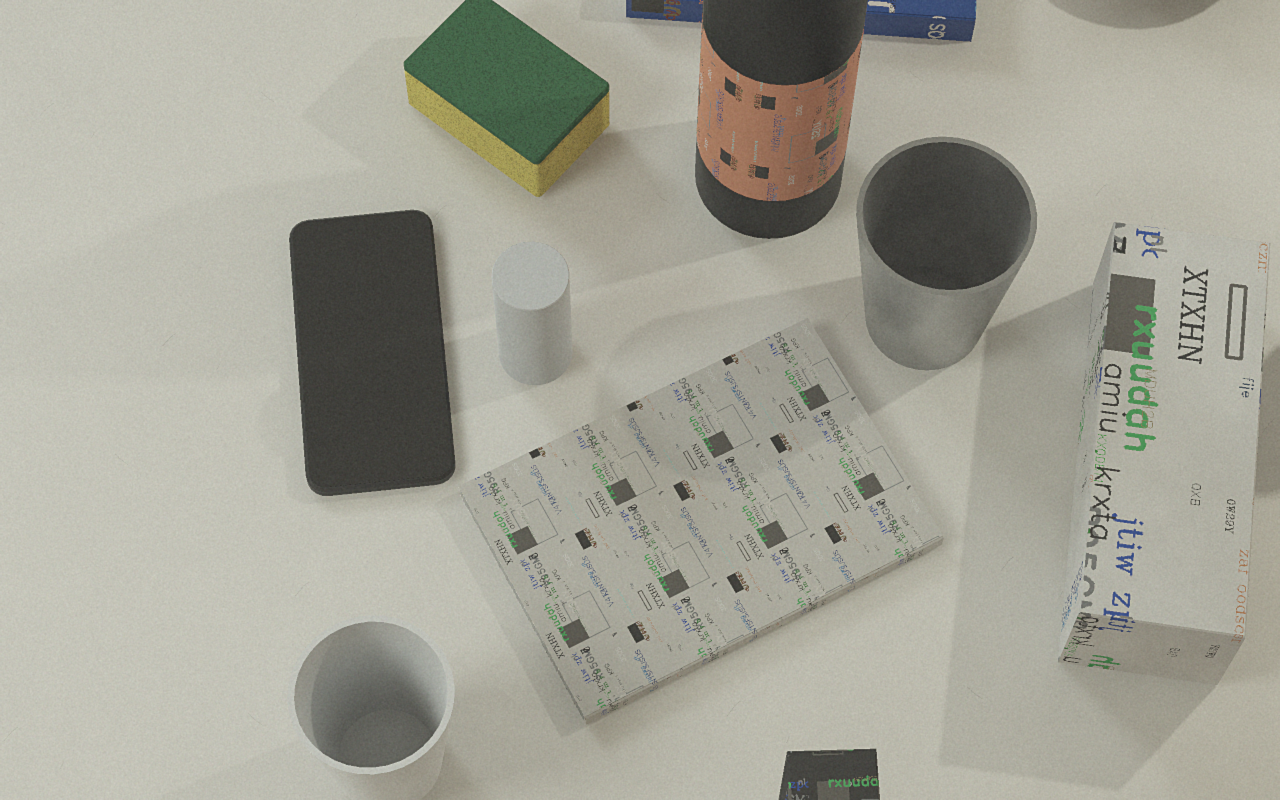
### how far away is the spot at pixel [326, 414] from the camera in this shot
around 1.36 m

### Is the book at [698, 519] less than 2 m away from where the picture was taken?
yes

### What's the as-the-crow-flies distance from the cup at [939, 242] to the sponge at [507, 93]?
around 0.23 m

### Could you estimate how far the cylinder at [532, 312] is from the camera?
around 1.30 m

